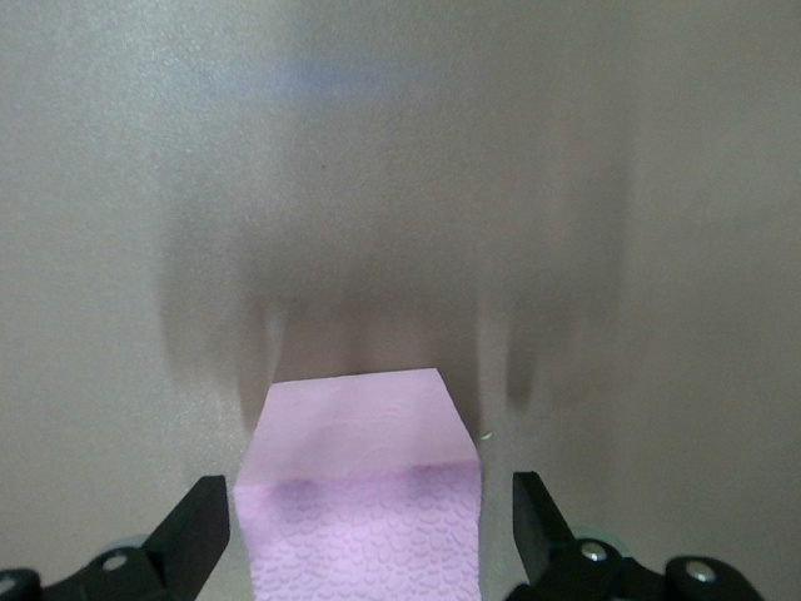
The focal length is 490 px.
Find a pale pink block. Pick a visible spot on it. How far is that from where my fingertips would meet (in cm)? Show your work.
Where the fingertips would meet: pixel (371, 478), depth ≈ 16.4 cm
Pale pink block: pixel (357, 491), depth ≈ 11.3 cm
Forward = object depth − fingertip depth = 11.3 − 16.4 = -5.1 cm
Right of the fingertips ≈ 0.0 cm
Down from the fingertips ≈ -1.6 cm
Total distance = √(forward² + right² + down²) = √((-5.1)² + 0.0² + (-1.6)²) = 5.3 cm
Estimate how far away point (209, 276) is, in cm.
15.9
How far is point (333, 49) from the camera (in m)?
0.148
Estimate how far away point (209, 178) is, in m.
0.152
